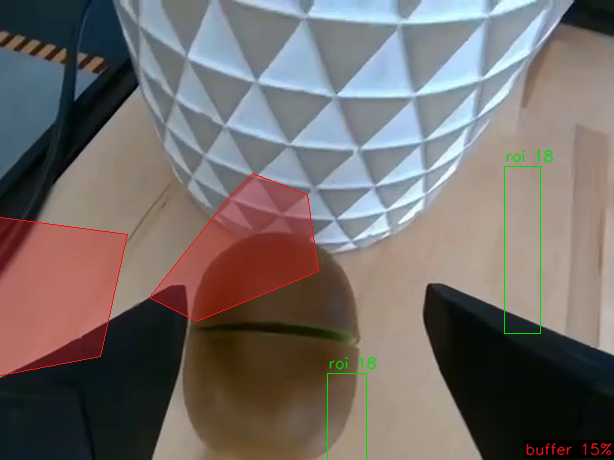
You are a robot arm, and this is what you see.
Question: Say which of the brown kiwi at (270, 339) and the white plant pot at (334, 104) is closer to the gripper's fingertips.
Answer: I'd say the brown kiwi.

